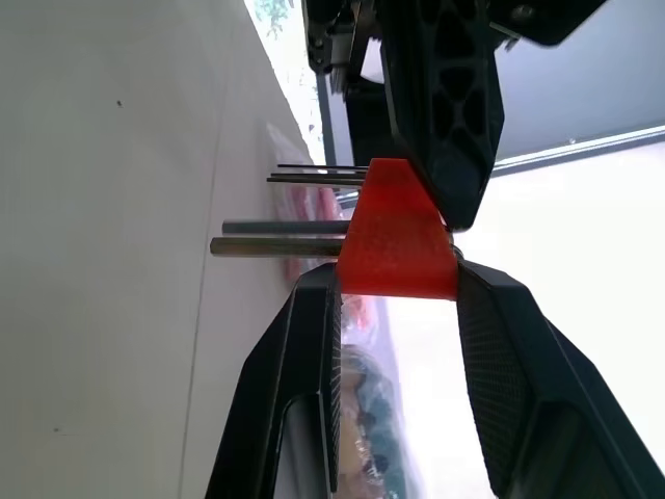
Between the spot at column 281, row 383 and the spot at column 439, row 179, the one more in the foreground is the spot at column 281, row 383.
Between the spot at column 369, row 240 and the spot at column 262, row 382, the one that lies farther from the camera is the spot at column 369, row 240.
The z-distance from the camera to the spot at column 451, row 68 is 0.090 m.
Relative to the camera, the spot at column 414, row 56 sits at a depth of 0.090 m.
Measured from the camera, the spot at column 419, row 77 is 0.090 m away.
